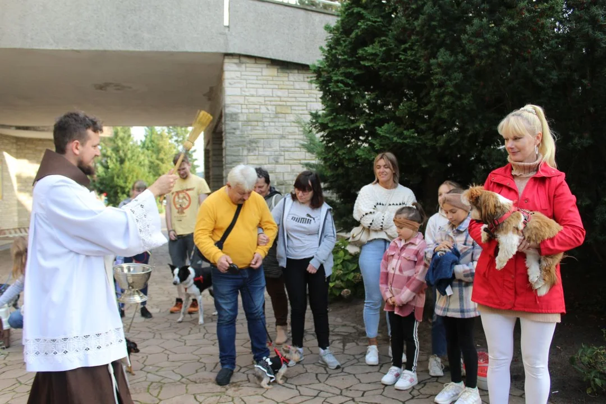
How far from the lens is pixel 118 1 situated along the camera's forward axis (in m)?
8.80

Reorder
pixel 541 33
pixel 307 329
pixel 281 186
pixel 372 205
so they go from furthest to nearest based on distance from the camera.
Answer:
pixel 281 186, pixel 307 329, pixel 372 205, pixel 541 33

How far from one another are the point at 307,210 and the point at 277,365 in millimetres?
1432

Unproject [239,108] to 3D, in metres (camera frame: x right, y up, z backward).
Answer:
(-1.25, 1.83, -9.38)

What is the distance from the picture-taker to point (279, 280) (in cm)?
519

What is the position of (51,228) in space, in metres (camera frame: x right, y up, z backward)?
(-1.31, -0.14, -2.50)

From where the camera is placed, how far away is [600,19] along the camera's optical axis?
3.25 metres

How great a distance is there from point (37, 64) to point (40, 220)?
907 cm

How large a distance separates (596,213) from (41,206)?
3.86 metres

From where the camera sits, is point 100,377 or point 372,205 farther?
point 372,205

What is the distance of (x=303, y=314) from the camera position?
4.61 meters

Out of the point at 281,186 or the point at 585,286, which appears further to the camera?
the point at 281,186

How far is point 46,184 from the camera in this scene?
248 centimetres

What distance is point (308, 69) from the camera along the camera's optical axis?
973cm

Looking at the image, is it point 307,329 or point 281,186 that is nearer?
point 307,329

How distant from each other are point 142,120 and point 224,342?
48.6ft

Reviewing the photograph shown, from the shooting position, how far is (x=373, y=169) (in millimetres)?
5754

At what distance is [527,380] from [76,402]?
2.48m

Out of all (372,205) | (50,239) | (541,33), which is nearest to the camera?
(50,239)

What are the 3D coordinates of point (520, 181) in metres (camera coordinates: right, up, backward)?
(1.30, 0.12, -2.87)

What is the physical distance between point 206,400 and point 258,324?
76 cm

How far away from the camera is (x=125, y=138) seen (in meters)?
33.9

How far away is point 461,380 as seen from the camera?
12.2 ft
